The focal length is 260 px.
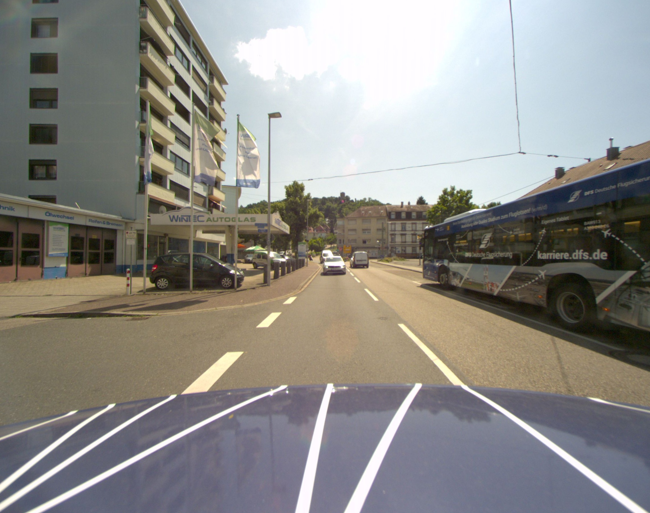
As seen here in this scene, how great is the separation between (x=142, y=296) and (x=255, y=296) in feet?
14.6

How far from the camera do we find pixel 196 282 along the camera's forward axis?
37.3 feet

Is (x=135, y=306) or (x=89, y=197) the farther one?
(x=89, y=197)

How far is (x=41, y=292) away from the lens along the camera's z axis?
11631mm

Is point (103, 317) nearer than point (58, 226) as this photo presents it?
Yes

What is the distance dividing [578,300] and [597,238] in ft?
4.47

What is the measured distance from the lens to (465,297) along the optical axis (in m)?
9.67

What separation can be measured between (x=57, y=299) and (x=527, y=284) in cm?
1527

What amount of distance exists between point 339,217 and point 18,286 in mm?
70424

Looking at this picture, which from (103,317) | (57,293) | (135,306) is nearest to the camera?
(103,317)

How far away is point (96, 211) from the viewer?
1952 centimetres

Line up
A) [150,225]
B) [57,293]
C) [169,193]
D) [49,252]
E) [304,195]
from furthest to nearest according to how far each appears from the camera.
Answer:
[304,195], [169,193], [150,225], [49,252], [57,293]

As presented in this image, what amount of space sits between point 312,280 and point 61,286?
13.0m

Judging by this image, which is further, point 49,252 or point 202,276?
point 49,252

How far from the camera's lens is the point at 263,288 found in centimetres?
1233

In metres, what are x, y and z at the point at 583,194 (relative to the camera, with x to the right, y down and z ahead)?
(4.75, -1.15, 4.66)

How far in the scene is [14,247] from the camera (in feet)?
48.9

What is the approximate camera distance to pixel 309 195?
4399cm

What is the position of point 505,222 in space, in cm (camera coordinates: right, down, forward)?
(480, -91, 682)

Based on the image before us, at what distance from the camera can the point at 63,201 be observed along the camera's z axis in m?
19.6

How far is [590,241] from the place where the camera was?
5.12 meters

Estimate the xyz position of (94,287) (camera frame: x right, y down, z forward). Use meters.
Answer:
(-11.38, 1.53, 13.25)

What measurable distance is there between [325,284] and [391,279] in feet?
14.5
